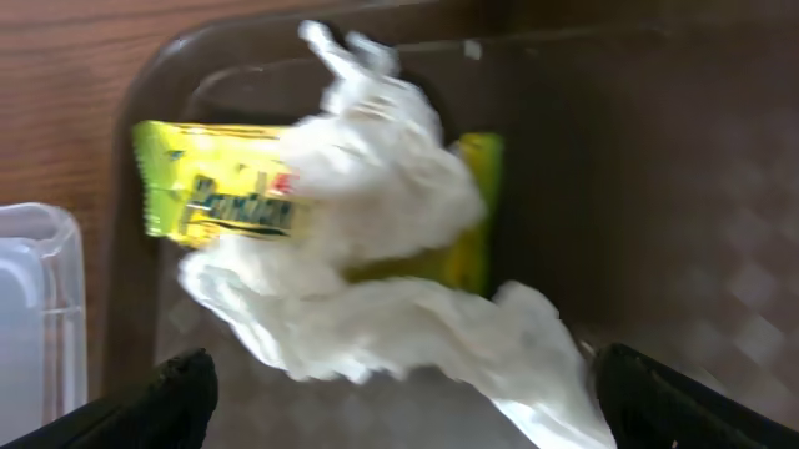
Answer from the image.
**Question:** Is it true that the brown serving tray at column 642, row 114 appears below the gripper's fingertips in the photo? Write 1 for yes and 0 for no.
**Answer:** 0

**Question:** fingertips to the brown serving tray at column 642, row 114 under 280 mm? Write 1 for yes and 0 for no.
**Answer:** 1

